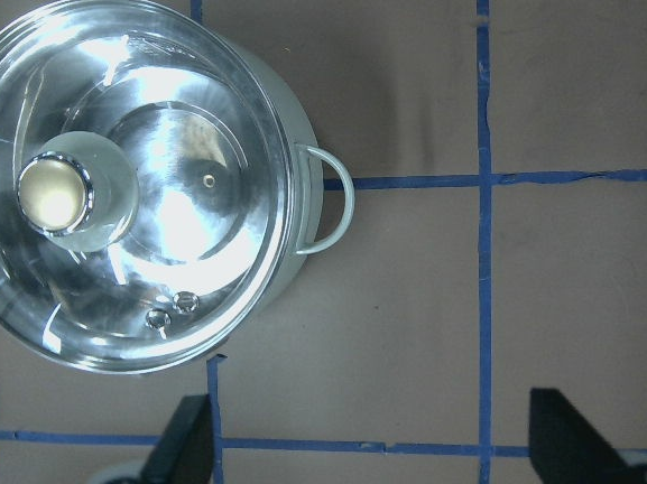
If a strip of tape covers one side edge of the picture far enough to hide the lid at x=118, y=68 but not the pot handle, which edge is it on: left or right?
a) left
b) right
a
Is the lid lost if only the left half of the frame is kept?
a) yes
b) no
b
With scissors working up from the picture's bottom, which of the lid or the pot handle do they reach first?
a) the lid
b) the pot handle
b
